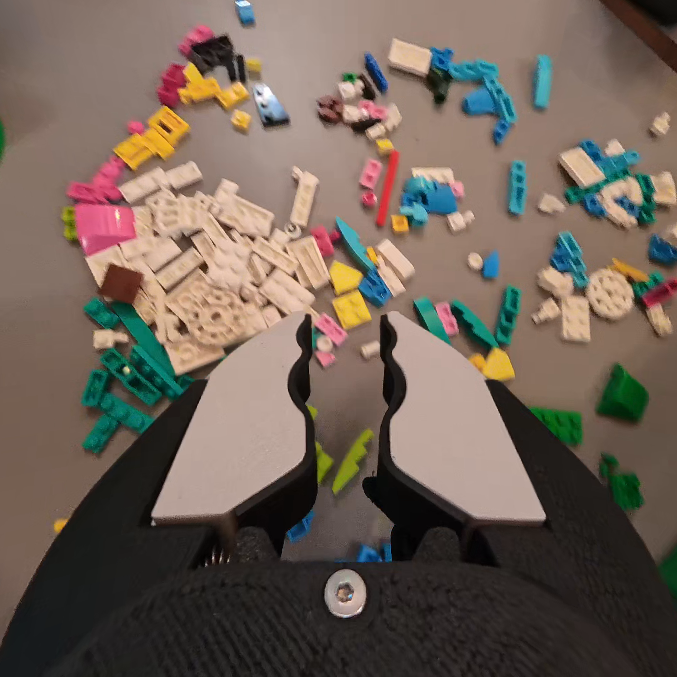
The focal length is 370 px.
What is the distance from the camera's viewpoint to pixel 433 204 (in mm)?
206

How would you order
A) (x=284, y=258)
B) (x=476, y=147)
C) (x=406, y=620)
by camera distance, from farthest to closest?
(x=476, y=147) > (x=284, y=258) > (x=406, y=620)

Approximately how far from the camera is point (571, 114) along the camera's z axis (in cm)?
23.3

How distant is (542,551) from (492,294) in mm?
168

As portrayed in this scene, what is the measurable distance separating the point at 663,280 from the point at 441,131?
0.16 meters

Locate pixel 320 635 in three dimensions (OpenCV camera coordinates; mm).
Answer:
(-2, 37, 46)

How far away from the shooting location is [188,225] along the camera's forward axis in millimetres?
185

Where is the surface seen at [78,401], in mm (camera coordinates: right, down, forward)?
(-121, 29, 174)

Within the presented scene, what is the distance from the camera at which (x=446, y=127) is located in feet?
0.73

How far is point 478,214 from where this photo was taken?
0.699 ft

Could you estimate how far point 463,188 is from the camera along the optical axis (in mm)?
215

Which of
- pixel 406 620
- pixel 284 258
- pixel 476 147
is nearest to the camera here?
pixel 406 620

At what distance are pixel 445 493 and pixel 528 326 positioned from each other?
0.545 feet

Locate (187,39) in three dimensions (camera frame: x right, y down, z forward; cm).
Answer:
(-8.6, -17.1, 21.2)

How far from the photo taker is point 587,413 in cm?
19.6

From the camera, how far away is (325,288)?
0.643 feet

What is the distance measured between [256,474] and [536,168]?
9.61 inches

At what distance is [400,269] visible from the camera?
19.5 cm

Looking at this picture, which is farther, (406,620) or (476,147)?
(476,147)

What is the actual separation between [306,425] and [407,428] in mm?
22

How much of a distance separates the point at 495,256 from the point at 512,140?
82mm

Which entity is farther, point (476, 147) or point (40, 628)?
point (476, 147)

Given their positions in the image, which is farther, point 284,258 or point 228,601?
point 284,258
